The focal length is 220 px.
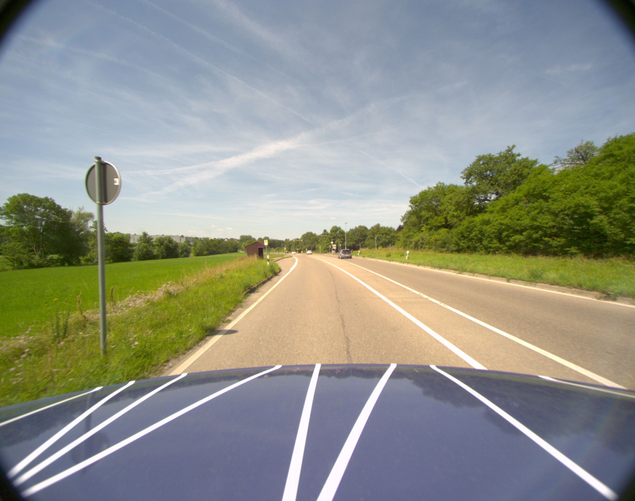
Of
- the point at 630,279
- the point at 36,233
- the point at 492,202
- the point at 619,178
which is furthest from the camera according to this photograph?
the point at 36,233

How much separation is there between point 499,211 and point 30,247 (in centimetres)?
9621

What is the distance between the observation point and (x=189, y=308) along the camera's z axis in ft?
19.4

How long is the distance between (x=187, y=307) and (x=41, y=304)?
994cm

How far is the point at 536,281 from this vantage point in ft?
24.8

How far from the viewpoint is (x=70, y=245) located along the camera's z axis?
2567 inches

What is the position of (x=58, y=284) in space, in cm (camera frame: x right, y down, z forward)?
(-2163, 260, 1855)

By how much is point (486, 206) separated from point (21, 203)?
9758 cm

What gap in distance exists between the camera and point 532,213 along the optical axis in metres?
14.4

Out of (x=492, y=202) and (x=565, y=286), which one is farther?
(x=492, y=202)

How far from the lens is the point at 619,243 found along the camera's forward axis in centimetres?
1094

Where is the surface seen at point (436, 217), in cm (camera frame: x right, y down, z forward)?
(1944, -592, 3680)

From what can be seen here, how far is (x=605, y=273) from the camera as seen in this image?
7.58 m

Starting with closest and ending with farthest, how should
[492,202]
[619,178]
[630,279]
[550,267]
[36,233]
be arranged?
[630,279] < [550,267] < [619,178] < [492,202] < [36,233]

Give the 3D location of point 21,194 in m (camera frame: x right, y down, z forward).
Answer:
(-75.02, -14.67, 56.23)

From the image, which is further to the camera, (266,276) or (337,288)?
(266,276)

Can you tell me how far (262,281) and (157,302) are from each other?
435cm

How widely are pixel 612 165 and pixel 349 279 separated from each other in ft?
53.1

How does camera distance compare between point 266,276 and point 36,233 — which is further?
point 36,233

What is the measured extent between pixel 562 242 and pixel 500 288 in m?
8.56

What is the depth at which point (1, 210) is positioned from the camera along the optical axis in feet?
178

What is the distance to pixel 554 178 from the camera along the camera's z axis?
1463 centimetres

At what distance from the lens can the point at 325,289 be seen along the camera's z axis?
9.02 m
